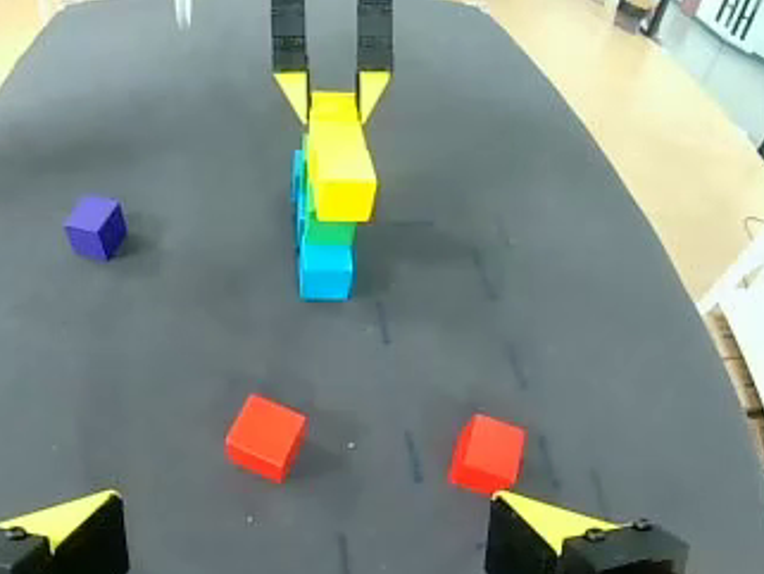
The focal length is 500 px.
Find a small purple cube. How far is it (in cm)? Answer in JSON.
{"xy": [96, 227], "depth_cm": 30.1}
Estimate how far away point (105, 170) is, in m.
0.376
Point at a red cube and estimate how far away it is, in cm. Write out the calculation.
Pixel: (265, 437)
Edge pixels: (234, 424), (295, 451)
Size in pixels = sqrt((295 - 234)**2 + (451 - 424)**2) = 67 px
Physical size ~ 3.2 cm
Depth = focal length * physical size / size in pixels = 500 * 3.2 / 67 = 23.9 cm
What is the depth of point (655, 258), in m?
0.387
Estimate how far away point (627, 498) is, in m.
0.261
